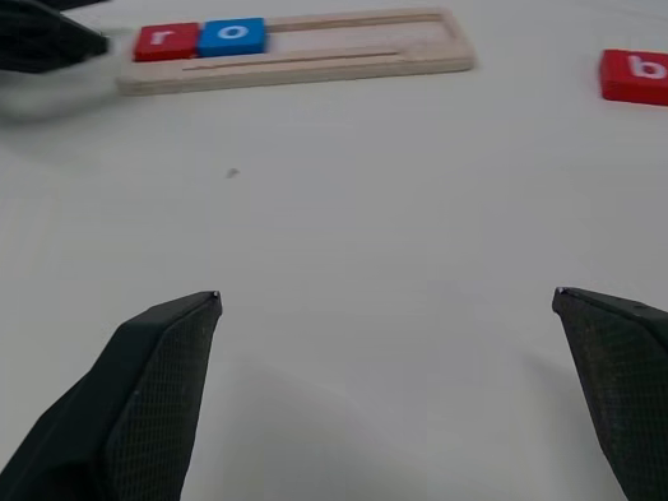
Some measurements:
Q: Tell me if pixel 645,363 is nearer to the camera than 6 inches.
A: Yes.
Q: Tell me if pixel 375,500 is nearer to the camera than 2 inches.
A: No.
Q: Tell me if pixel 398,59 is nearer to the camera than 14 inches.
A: Yes.
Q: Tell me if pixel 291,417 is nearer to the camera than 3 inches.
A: No.
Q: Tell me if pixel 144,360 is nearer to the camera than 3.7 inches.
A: Yes.
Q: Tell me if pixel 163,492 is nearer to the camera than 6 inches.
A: Yes.
